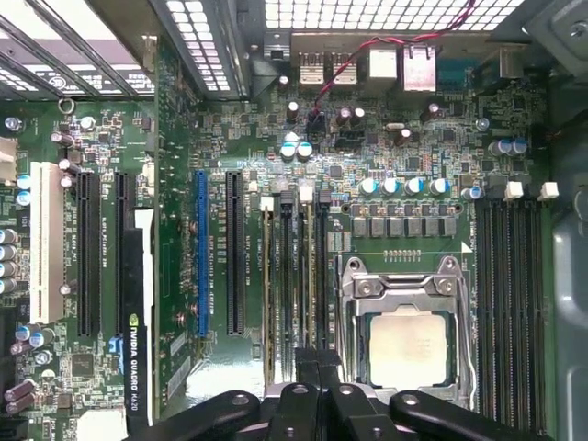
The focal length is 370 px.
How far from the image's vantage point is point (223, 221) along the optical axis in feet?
0.680

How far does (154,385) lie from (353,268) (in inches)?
4.65

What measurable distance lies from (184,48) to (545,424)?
0.896ft

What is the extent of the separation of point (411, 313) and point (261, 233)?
0.312 ft

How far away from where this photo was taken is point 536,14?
0.530 feet

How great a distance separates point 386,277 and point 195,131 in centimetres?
13.3

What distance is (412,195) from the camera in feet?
0.693

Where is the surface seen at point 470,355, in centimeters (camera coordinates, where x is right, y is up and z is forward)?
(10.3, -7.5, 20.9)

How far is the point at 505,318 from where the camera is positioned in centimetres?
20.8

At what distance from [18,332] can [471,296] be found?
253 millimetres

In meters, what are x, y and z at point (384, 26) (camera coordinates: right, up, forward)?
(0.044, 0.095, 0.172)

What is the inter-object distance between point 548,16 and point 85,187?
0.239m

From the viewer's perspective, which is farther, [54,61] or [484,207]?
[484,207]

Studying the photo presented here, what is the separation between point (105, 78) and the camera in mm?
183

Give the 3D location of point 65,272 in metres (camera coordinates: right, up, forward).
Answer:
(-0.127, -0.026, 0.202)

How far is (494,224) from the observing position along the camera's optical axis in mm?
211

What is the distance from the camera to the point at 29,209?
0.199 m

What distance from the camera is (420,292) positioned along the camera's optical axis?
205mm

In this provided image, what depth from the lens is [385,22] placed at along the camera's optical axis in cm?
17.0

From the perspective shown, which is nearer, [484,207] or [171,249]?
[171,249]

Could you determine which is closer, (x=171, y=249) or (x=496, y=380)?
(x=171, y=249)
